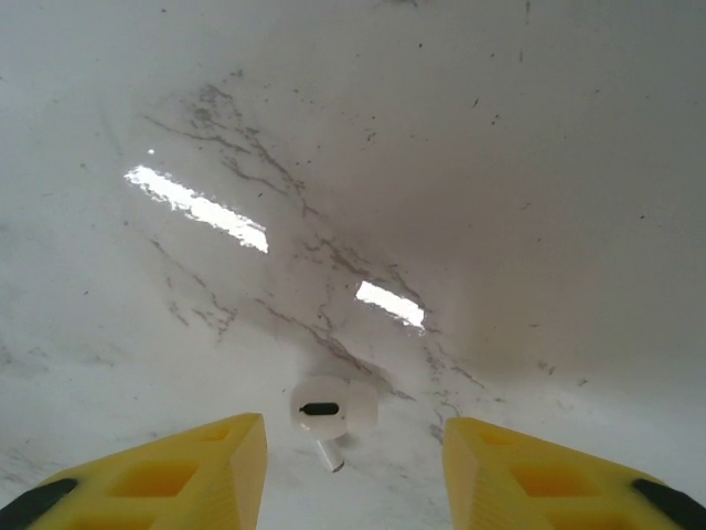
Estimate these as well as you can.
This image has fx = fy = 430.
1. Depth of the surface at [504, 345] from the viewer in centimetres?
10.0 cm
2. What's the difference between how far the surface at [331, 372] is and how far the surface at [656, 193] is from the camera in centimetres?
3.1 cm
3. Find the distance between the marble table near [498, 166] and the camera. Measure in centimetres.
8.2 cm
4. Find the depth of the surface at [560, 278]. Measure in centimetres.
9.0 cm
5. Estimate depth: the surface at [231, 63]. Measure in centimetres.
8.1 cm
